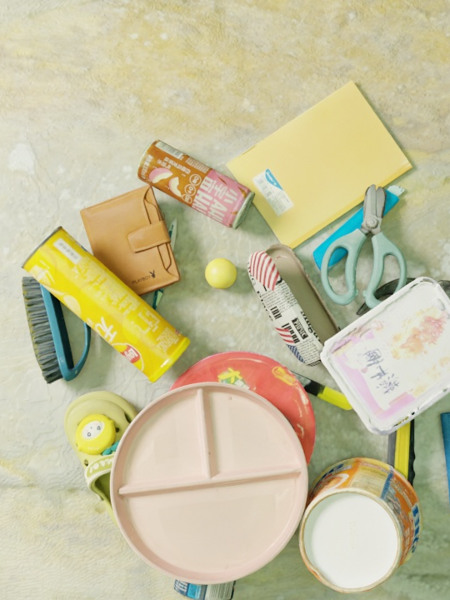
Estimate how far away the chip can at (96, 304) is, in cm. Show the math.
Edge pixels: (39, 247), (174, 363)
Real size parallel to the image plane ≈ 21.8 cm
Size in pixels = √((174 − 39)² + (363 − 247)²) = 178 px
Focal length ≈ 760 px
Distance from the camera = focal length × real size / size in pixels = 760 × 21.8 / 178 = 93.1 cm
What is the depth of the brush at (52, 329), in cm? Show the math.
Edge pixels: (27, 276), (51, 383)
Real size parallel to the image plane ≈ 13.8 cm
Size in pixels = √((51 − 27)² + (383 − 276)²) = 110 px
Distance from the camera = focal length × real size / size in pixels = 760 × 13.8 / 110 = 95.3 cm
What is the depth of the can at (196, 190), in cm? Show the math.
Edge pixels: (142, 156), (245, 211)
Real size parallel to the image plane ≈ 15.1 cm
Size in pixels = √((245 − 142)² + (211 − 156)²) = 117 px
Distance from the camera = focal length × real size / size in pixels = 760 × 15.1 / 117 = 98.1 cm
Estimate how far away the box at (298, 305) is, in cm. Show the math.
Edge pixels: (256, 251), (319, 363)
Real size parallel to the image plane ≈ 16.1 cm
Size in pixels = √((319 − 256)² + (363 − 251)²) = 129 px
Distance from the camera = focal length × real size / size in pixels = 760 × 16.1 / 129 = 94.9 cm
